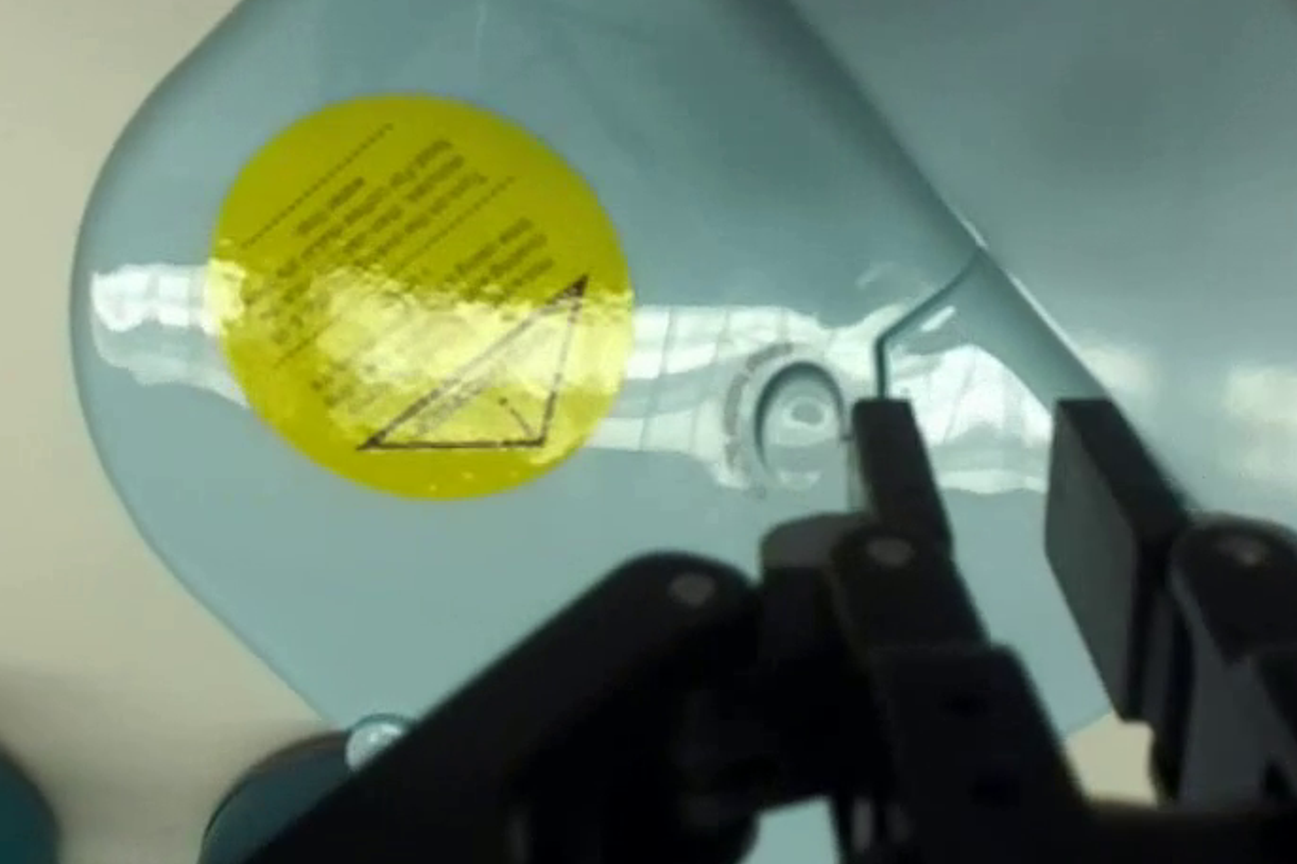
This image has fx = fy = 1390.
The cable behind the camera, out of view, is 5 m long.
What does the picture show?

A black gripper is in front of a shiny pale blue object with a round yellow sticker, against a beige surface.

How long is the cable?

5 m long

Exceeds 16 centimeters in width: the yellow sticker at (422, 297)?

no

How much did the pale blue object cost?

I can't tell its price from the photo.

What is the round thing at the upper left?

It is a yellow sticker with printed text and a triangle on it.

